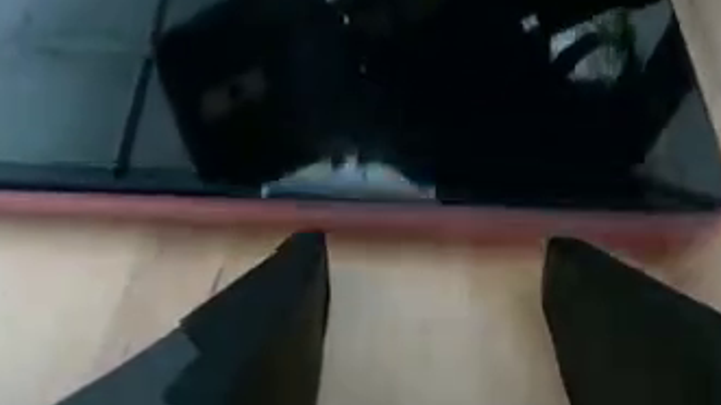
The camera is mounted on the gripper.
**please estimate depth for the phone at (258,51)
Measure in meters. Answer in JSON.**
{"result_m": 0.123}

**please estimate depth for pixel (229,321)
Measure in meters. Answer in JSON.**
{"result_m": 0.077}

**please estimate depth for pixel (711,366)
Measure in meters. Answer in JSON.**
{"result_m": 0.067}

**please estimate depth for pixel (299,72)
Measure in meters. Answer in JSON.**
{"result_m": 0.121}

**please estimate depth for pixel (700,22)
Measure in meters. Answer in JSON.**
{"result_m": 0.141}

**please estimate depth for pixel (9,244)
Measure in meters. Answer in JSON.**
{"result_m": 0.109}

